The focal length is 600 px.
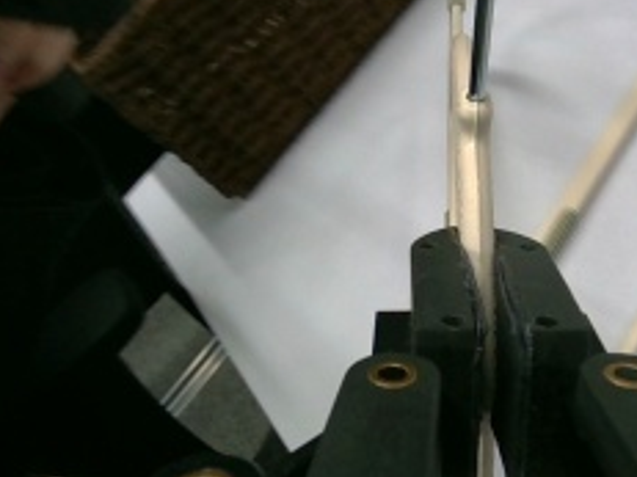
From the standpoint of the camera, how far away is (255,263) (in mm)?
368

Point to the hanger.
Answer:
(470, 172)

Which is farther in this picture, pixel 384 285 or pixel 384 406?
pixel 384 285

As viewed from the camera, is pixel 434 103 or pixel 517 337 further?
pixel 434 103

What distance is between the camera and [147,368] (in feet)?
5.454

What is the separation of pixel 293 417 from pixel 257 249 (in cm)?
12.6

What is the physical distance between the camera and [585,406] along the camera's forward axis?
6.5 centimetres

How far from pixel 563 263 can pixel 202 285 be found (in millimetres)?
242

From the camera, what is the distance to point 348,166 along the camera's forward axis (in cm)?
35.9

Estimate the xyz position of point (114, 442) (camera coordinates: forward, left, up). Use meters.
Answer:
(0.486, 0.152, -0.156)

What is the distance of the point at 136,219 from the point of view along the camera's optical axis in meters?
0.522

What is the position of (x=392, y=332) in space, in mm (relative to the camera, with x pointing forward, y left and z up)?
(95, -12, -15)

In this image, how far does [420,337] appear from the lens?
3.03 inches

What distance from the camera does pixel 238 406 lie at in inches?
52.81

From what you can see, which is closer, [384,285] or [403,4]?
[384,285]

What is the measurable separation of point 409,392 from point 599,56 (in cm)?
26.0

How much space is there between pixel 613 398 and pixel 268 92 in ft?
1.164

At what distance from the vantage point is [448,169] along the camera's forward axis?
299 millimetres
